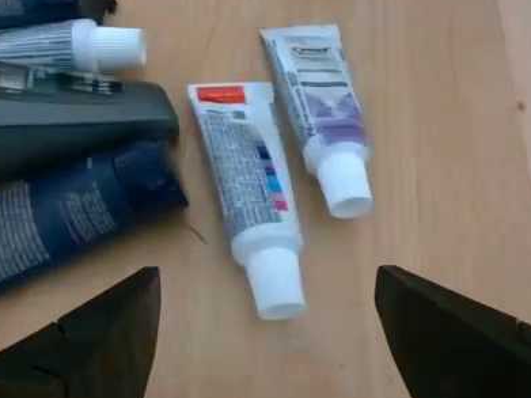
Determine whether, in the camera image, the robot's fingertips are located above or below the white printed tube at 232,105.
below

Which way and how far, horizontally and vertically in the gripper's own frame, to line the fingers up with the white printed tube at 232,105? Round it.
left: 1 centimetre, up: 3 centimetres

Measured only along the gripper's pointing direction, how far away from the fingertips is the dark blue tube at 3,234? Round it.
about 4 centimetres

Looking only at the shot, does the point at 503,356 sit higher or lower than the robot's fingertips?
lower

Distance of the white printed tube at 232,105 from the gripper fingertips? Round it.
about 9 centimetres

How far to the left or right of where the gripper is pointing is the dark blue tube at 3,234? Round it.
left: 8 centimetres

